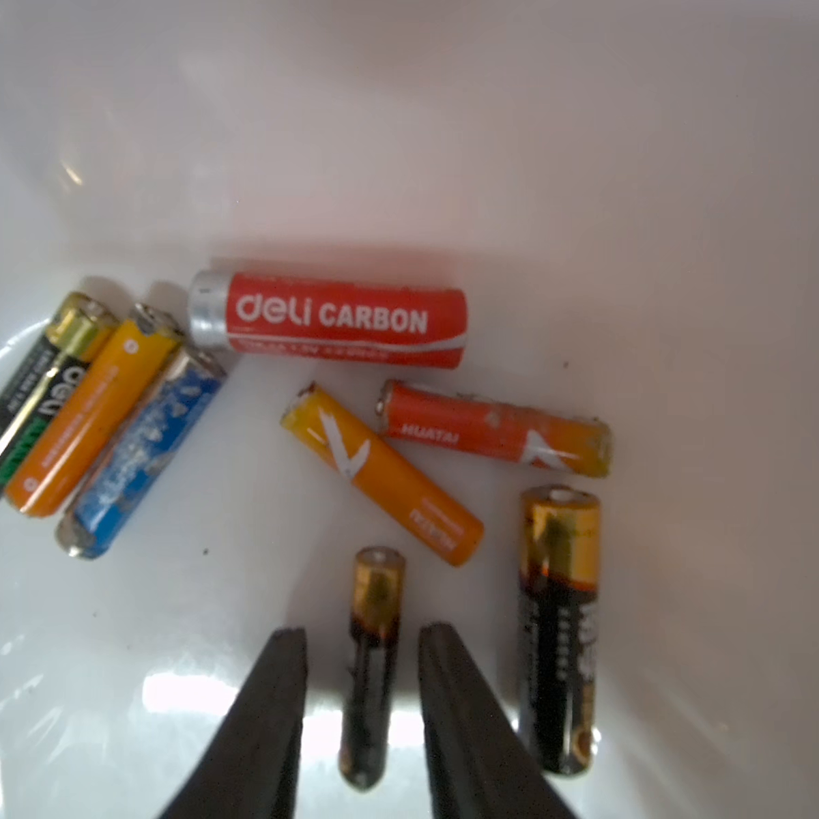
Prompt: Camera frame question: should the TCP go up or down to point at the black-and-gold battery at [374, 595]?
(a) down
(b) up
Response: b

